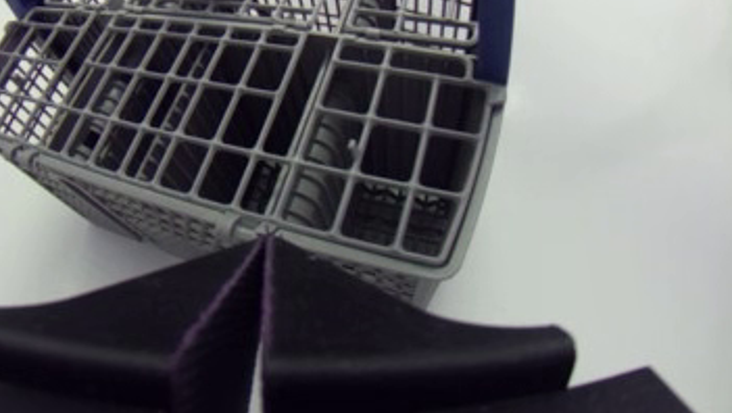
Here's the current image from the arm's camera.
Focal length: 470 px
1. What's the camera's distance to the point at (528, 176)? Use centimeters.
About 26.2 centimeters.
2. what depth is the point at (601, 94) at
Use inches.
The point at (601, 94) sits about 11.0 inches away.
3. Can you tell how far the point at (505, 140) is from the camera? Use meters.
0.271 meters, roughly.
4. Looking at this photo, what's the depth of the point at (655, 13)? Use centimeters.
Depth: 30.5 centimeters.
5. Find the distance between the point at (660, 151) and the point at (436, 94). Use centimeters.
Looks like 20.2 centimeters.
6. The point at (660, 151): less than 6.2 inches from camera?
No
